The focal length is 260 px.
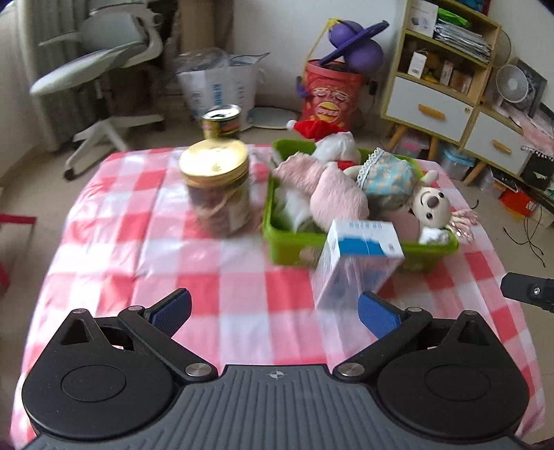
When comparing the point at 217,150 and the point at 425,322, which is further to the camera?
the point at 217,150

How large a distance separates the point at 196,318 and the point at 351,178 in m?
0.253

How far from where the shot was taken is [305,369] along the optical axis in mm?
62

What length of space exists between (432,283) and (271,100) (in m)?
1.282

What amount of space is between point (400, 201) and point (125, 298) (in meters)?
0.364

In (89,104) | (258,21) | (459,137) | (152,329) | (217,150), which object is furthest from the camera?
(89,104)

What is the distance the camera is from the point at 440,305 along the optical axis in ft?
0.946

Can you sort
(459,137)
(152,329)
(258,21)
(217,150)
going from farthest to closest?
(258,21) → (459,137) → (217,150) → (152,329)

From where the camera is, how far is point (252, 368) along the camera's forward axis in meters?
0.062

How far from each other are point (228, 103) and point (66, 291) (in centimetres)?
97.9

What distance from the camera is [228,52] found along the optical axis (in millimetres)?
1142

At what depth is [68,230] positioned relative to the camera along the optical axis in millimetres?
337

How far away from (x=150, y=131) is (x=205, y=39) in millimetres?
568

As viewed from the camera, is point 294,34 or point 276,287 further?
point 294,34

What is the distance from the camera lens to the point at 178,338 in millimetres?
252

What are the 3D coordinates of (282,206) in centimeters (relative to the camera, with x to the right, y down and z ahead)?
(0.6, -3.3, 30.4)

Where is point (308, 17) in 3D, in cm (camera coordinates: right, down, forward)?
(14.8, -101.2, 88.5)

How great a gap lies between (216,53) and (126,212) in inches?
35.78

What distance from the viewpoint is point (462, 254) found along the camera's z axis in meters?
0.348

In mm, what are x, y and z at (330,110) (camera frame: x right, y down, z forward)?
(230, -532, 1010)

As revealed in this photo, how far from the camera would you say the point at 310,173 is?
0.288 meters

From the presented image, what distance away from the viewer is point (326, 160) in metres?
0.353

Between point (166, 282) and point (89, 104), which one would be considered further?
point (89, 104)
